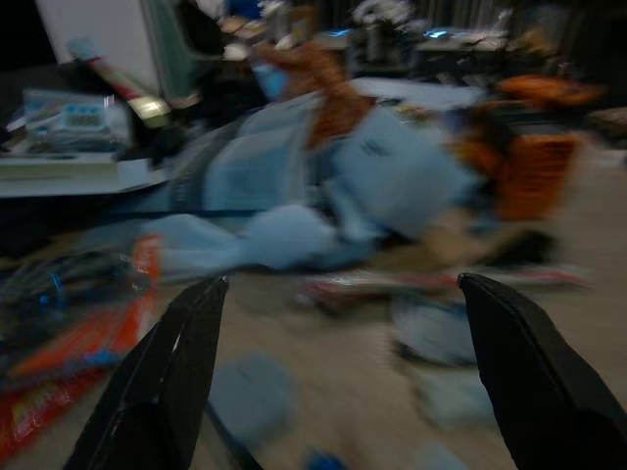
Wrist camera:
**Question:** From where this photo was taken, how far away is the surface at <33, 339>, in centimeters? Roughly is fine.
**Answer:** 23 centimeters

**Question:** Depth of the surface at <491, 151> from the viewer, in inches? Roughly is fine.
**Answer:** 15 inches

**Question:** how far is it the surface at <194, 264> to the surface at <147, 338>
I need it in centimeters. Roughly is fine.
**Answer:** 22 centimeters

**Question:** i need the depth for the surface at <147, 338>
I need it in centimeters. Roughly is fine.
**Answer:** 8 centimeters

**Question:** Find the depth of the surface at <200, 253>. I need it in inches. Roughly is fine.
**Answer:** 12 inches

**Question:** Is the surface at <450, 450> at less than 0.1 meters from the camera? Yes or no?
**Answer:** no

